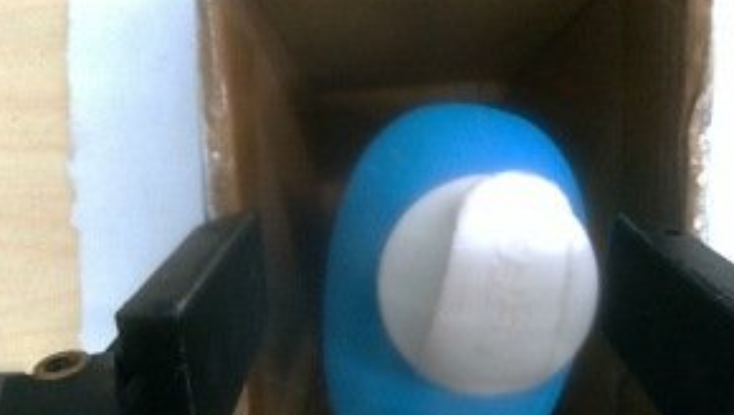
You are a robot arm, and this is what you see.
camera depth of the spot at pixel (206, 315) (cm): 7
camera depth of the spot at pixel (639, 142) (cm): 13
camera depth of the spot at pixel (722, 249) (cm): 27
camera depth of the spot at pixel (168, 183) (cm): 28
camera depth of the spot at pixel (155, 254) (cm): 28
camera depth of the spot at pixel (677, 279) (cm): 8
